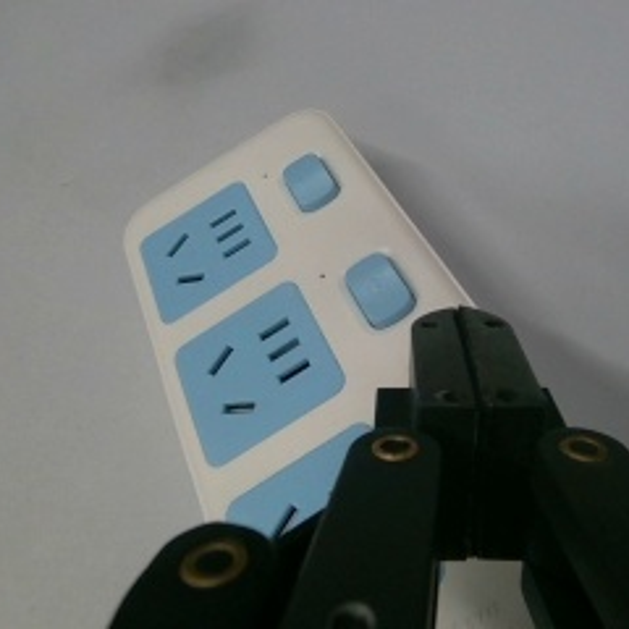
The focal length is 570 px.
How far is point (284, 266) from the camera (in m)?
0.139
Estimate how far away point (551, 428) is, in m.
0.080
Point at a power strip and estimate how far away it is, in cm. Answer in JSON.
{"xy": [289, 268], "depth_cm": 13.8}
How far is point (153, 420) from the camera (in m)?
0.164
